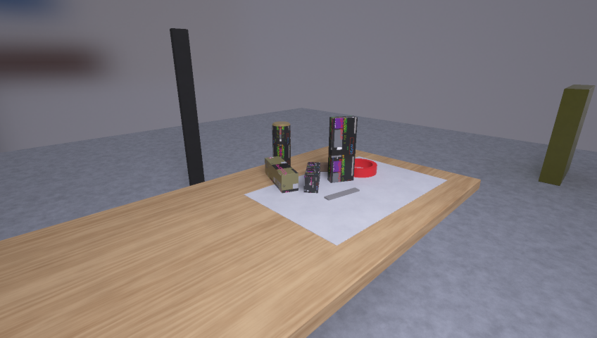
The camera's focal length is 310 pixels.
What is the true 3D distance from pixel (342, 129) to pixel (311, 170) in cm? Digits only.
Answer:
13
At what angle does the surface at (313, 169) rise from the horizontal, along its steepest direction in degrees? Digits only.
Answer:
0
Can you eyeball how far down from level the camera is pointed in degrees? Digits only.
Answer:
20
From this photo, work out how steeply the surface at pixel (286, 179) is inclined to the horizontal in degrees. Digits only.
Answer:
90
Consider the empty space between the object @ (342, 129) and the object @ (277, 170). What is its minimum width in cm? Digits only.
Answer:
10
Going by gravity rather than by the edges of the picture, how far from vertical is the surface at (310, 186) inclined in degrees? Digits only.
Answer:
0
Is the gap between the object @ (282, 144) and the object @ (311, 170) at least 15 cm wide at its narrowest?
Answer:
No
